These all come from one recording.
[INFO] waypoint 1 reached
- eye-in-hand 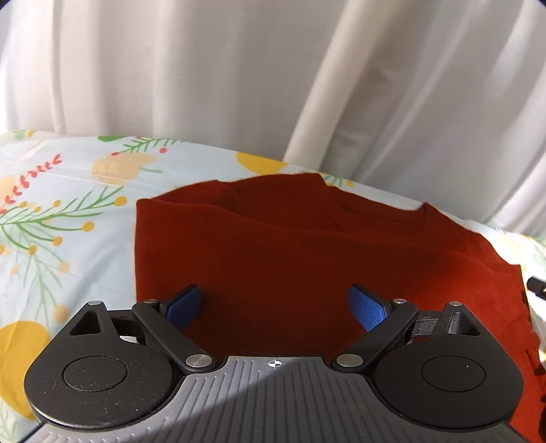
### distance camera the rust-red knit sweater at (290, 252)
20.6 cm

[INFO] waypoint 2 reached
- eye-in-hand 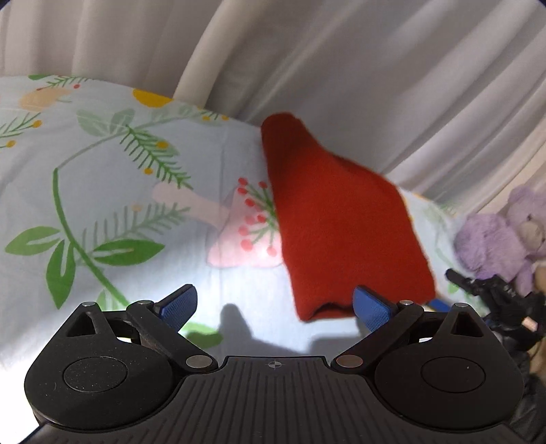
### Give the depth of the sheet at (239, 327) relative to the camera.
18.3 cm

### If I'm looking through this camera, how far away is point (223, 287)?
19.8 cm

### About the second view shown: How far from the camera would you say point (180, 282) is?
18.3 cm

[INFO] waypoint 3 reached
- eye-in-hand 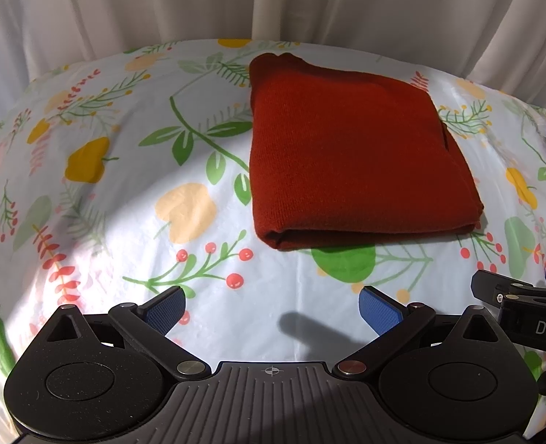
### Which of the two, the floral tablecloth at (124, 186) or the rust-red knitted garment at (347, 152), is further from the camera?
the floral tablecloth

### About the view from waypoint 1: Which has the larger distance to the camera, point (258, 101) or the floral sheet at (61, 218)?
point (258, 101)

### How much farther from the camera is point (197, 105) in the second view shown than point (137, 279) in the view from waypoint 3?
12.7 cm

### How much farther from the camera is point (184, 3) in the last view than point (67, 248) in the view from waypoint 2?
20.4 cm

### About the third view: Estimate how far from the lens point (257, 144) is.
22.7 cm

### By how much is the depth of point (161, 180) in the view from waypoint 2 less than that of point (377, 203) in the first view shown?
5.1 cm

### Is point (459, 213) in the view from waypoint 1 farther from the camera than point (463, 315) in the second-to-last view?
yes

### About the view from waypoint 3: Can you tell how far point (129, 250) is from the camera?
22.7 cm

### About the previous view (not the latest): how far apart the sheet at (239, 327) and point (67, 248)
14.9 cm

